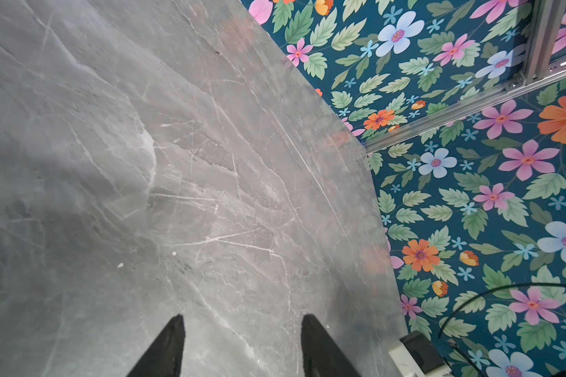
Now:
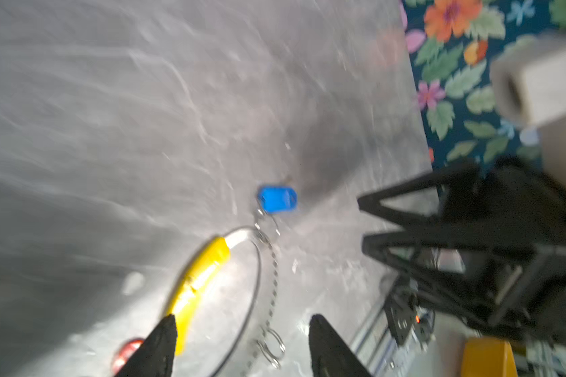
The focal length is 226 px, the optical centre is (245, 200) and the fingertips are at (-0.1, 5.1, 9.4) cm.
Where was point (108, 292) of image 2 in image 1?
out of view
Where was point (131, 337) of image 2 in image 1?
out of view
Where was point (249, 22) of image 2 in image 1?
[315, 240]
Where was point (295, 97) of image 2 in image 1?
[333, 290]
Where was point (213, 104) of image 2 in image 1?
[296, 286]
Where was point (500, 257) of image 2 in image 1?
out of view
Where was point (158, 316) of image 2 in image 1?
out of view
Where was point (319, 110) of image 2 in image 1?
[345, 302]
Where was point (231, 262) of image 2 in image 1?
out of view
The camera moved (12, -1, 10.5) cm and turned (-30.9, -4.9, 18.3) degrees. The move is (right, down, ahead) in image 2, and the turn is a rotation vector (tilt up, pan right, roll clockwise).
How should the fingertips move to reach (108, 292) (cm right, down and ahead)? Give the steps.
Same point in image 1: out of view, so can't triangulate
Depth by eye ~ 13.3 cm
Right of the camera ~ -8.0 cm
Down from the camera ~ 5.1 cm
Offset = (right, down, depth) - fingertips = (-8.0, 5.1, 13.3) - (-0.1, 5.1, 9.4) = (-7.9, 0.0, 3.9) cm
Between the fingers? no
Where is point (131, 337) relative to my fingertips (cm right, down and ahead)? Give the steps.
Same point in image 1: out of view, so can't triangulate
Depth by eye ~ 13.8 cm
Right of the camera ~ -6.9 cm
Down from the camera ~ 7.9 cm
Offset = (right, down, depth) - fingertips = (-6.9, 7.9, 13.8) - (-0.1, 5.1, 9.4) = (-6.8, 2.8, 4.4) cm
Between the fingers? no
